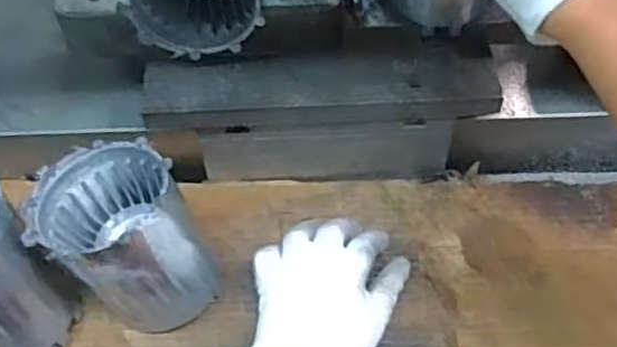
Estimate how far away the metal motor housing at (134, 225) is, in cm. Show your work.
Endpoints: (51, 165), (214, 303)
True size ≈ 15.2 cm
Size in the image = √((214 - 51)² + (303 - 165)²) = 214 px
Focal length ≈ 680 px
Distance from the camera = focal length × true size / size in the image = 680 × 15.2 / 214 = 48.3 cm
